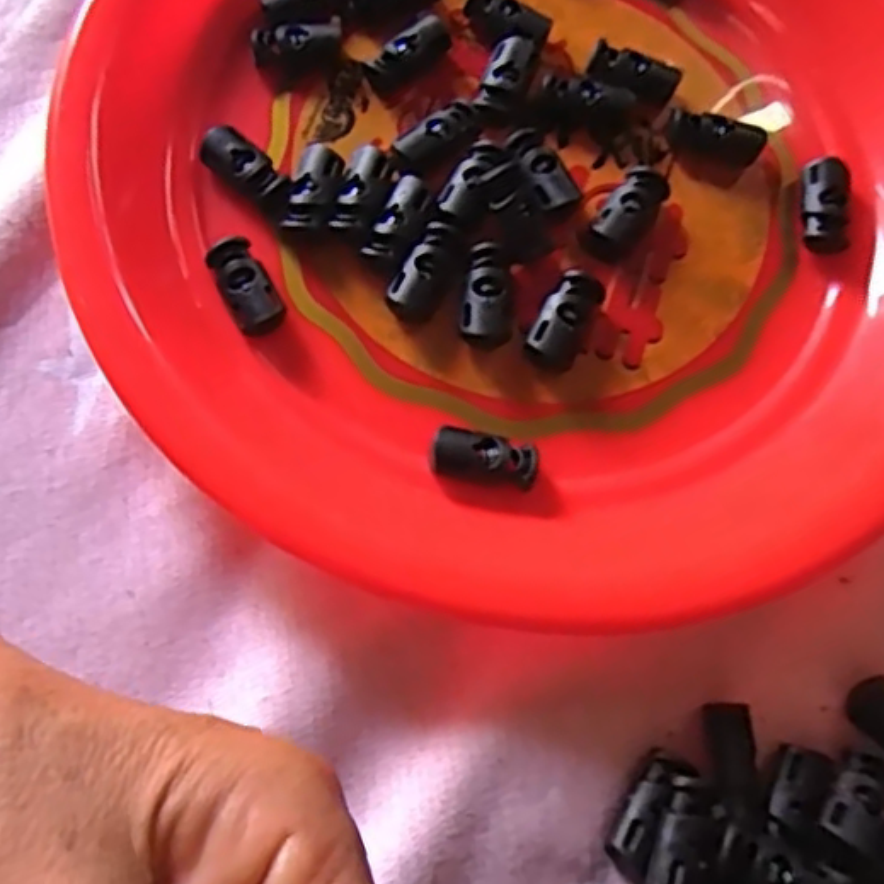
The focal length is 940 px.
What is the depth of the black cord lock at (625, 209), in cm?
27.1
